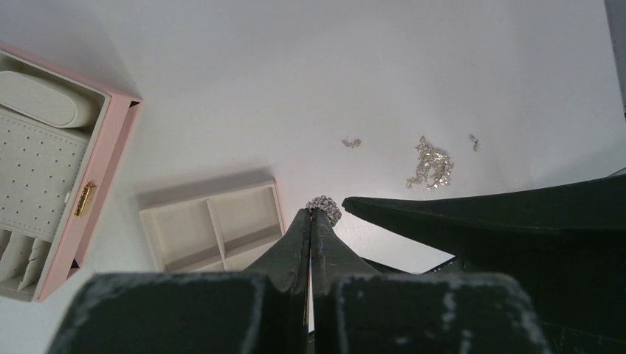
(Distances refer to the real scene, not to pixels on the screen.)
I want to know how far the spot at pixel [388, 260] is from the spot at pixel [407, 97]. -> Roughly 23.9 cm
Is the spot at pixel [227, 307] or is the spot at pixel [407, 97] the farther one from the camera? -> The spot at pixel [407, 97]
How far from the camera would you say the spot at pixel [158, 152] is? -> Roughly 39.2 cm
